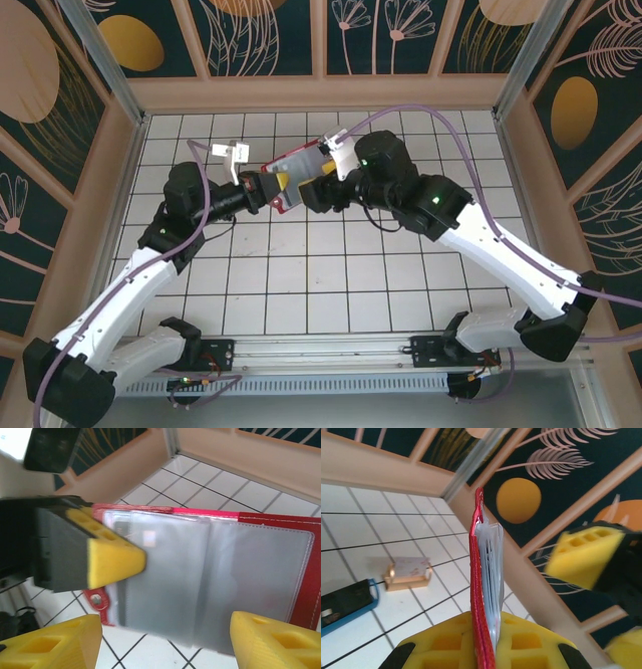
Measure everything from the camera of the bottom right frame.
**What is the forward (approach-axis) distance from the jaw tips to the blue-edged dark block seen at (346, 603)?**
7.0 in

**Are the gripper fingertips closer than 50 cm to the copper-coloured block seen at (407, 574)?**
Yes

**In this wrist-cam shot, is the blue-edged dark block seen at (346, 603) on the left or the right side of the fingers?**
Left

